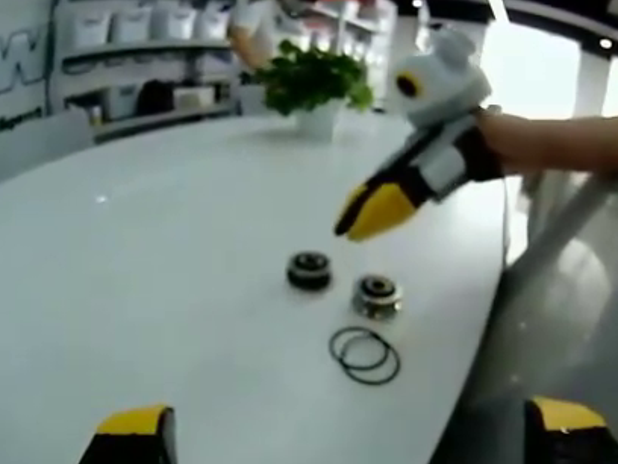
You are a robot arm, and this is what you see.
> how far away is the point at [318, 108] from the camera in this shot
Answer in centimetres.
89.9 cm
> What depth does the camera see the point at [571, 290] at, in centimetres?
20.3 cm
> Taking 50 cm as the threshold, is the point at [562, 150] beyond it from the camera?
no
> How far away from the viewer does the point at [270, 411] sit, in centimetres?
17.6 cm
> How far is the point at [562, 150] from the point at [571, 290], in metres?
0.129 m
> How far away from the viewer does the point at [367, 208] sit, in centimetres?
22.6 cm
